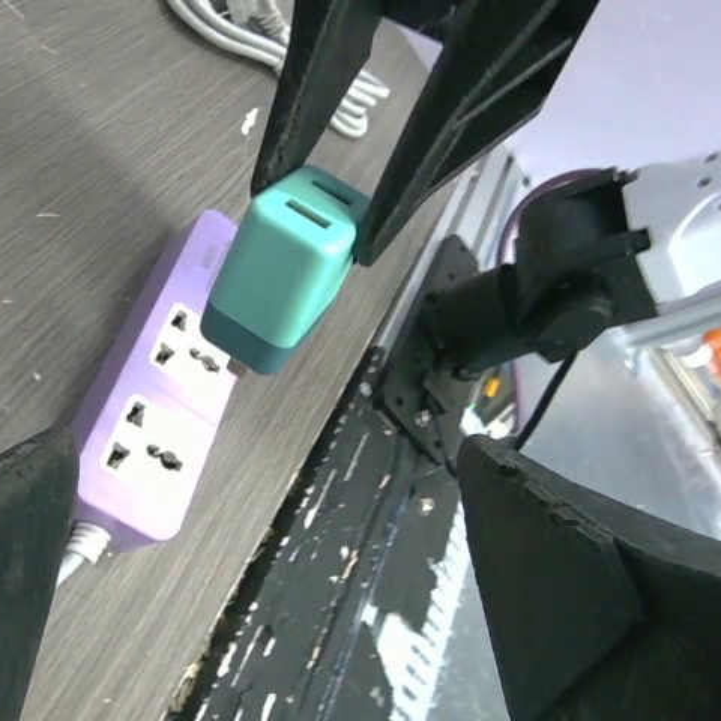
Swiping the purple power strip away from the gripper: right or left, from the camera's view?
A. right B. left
B
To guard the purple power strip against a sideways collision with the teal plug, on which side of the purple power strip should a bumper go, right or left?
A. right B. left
A
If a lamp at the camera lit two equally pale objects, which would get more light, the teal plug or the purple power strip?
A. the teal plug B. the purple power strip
A
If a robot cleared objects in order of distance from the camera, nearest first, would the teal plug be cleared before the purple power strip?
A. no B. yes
B
